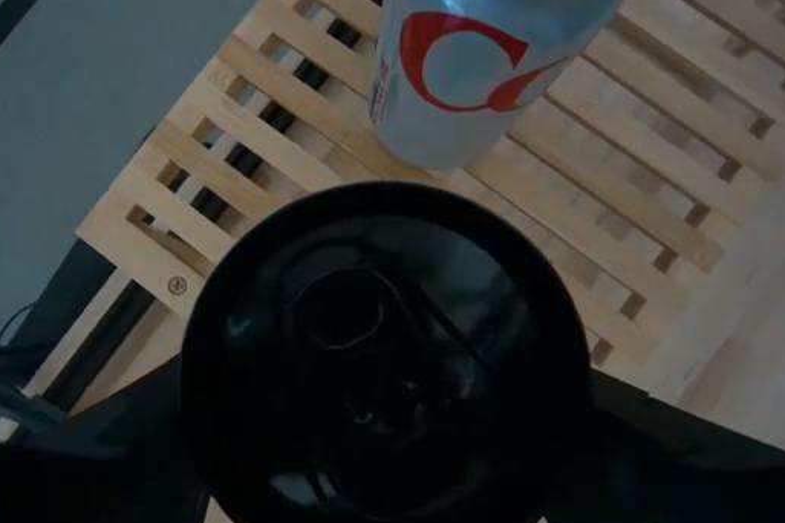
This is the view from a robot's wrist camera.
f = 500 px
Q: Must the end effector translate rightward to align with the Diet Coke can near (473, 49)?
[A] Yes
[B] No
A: [A] Yes
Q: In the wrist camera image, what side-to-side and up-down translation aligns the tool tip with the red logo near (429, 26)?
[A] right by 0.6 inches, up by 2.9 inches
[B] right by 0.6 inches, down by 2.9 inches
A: [A] right by 0.6 inches, up by 2.9 inches
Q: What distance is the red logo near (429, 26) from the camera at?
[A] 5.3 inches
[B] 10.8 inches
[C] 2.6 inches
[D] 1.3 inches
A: [A] 5.3 inches
